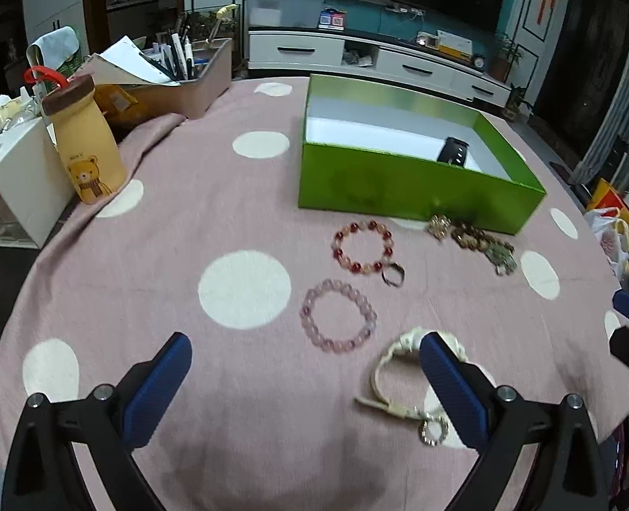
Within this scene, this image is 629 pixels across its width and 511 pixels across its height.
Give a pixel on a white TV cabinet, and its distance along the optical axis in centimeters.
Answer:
(373, 56), 153.4 centimeters

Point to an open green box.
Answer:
[414,188]

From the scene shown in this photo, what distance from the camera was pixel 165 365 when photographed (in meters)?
0.085

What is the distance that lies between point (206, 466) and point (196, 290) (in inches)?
5.20

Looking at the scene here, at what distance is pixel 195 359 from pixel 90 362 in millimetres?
91

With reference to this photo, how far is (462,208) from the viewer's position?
25.9 cm

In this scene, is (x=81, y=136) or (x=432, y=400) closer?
(x=432, y=400)

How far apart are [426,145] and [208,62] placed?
366 mm

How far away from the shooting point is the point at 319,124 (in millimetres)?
377

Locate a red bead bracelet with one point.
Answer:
(362, 248)

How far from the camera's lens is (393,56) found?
4.866 feet

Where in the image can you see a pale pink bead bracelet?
(339, 315)

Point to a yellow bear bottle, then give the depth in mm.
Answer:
(86, 147), 202 mm

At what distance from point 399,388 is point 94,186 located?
1.161 feet

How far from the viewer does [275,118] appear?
0.383 metres

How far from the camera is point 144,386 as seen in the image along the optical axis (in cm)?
7.0

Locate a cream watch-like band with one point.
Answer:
[400, 376]

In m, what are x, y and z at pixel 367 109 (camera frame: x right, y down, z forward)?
(0.081, -0.217, 0.374)

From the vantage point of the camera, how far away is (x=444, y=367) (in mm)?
89

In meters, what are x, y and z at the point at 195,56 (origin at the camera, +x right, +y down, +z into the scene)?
(-0.208, -0.354, 0.373)

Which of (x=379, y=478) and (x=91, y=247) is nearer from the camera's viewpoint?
(x=379, y=478)

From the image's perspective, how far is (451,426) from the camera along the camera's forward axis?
0.158m

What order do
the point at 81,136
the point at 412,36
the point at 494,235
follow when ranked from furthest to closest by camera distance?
the point at 412,36, the point at 494,235, the point at 81,136
